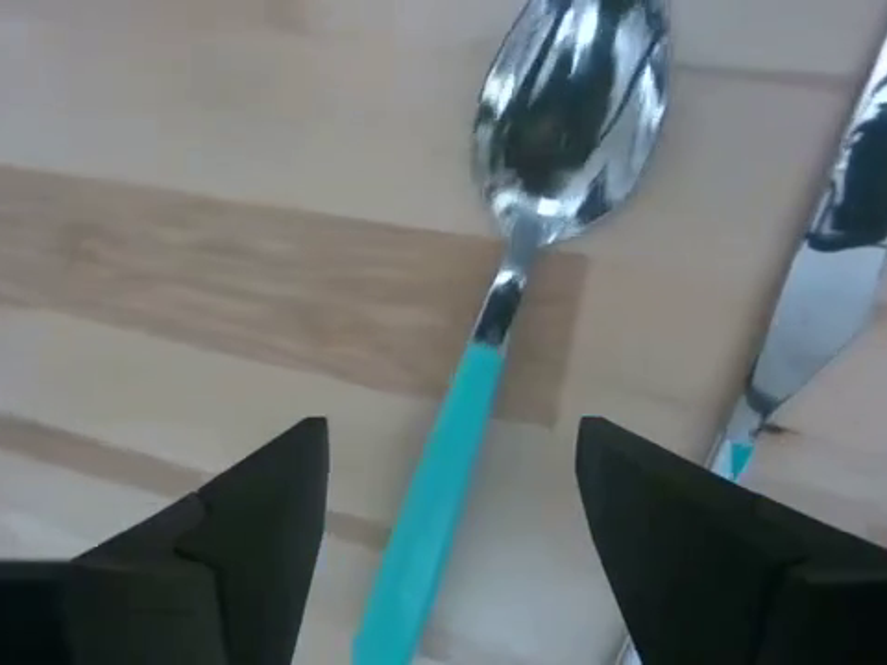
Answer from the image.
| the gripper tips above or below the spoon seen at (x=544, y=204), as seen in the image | Below |
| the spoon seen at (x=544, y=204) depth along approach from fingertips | 4.5 cm |
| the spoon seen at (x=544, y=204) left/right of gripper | Right |
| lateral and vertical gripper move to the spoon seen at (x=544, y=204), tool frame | Right 2.4 cm; up 3.6 cm |
